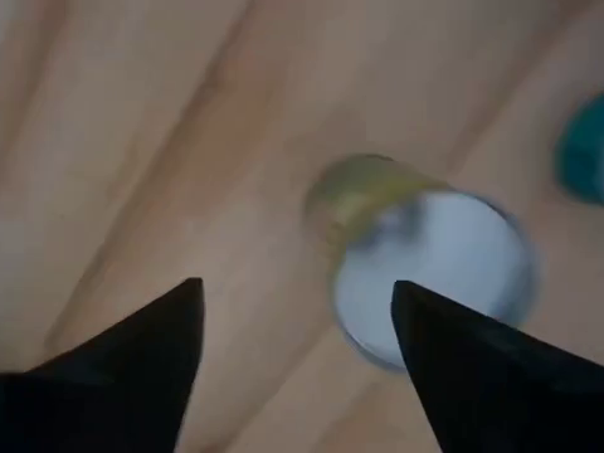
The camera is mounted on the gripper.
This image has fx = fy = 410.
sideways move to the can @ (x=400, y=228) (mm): 33 right
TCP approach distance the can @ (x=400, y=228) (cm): 3
